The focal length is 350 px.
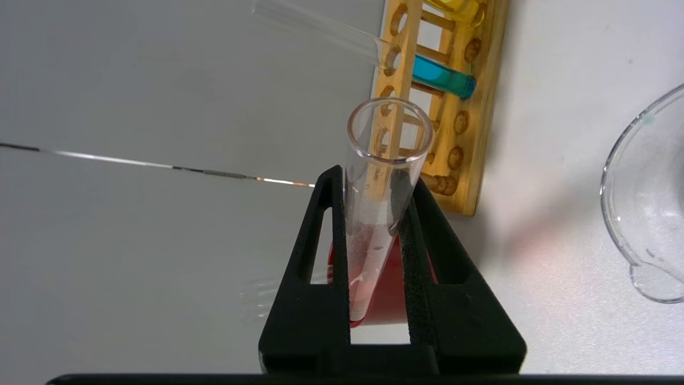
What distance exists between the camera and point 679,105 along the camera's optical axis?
136 mm

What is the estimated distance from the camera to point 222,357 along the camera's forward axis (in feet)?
1.403

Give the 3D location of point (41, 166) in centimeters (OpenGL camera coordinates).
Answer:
(-29.0, 2.3, -33.3)

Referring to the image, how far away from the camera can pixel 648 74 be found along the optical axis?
0.177 metres

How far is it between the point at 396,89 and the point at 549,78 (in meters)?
0.101

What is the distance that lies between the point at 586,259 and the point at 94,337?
1.494 feet

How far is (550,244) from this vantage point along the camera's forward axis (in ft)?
0.700

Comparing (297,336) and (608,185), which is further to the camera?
(608,185)

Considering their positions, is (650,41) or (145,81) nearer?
(650,41)

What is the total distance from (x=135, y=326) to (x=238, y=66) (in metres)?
0.315

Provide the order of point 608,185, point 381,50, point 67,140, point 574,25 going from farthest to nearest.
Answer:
point 67,140 → point 381,50 → point 574,25 → point 608,185

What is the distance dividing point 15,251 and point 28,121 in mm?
127

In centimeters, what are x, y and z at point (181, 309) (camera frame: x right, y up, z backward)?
(-18.4, -14.0, -40.1)

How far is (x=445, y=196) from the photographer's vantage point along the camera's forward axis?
0.942 feet

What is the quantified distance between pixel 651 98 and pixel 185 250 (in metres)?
0.419

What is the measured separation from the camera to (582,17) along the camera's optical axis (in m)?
0.212

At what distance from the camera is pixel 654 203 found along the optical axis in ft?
0.536

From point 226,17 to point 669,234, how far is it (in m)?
0.419

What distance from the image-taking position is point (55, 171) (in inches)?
13.28

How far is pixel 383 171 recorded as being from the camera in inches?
3.63

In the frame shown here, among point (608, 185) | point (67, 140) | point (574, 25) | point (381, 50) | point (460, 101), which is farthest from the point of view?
point (67, 140)

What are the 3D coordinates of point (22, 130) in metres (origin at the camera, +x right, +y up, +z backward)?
(-0.300, 0.057, -0.324)
